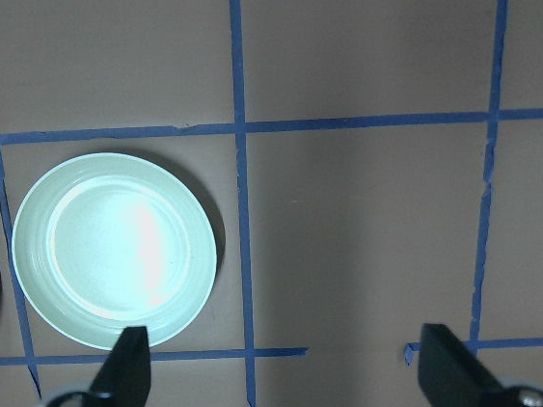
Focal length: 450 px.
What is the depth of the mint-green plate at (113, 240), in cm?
43.7
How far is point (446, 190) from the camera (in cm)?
44.2
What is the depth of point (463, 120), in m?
0.425
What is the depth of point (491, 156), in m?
0.433
